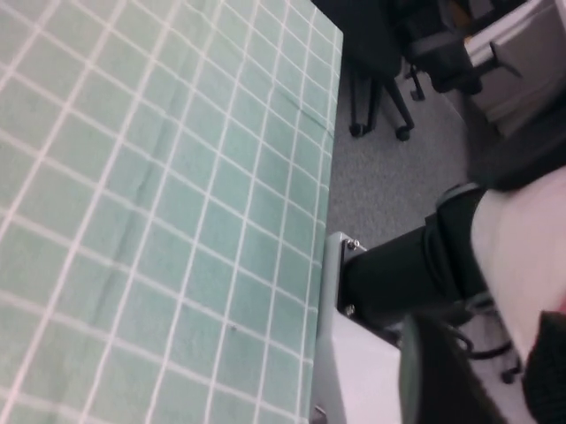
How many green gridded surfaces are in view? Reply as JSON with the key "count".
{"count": 1}
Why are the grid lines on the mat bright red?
They're white, not red.
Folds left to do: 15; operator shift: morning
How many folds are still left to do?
There are 15 folds left to do.
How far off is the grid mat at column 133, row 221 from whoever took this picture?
30.4 centimetres
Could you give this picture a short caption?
Tilted view over a workspace
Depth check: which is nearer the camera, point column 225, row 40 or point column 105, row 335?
point column 105, row 335
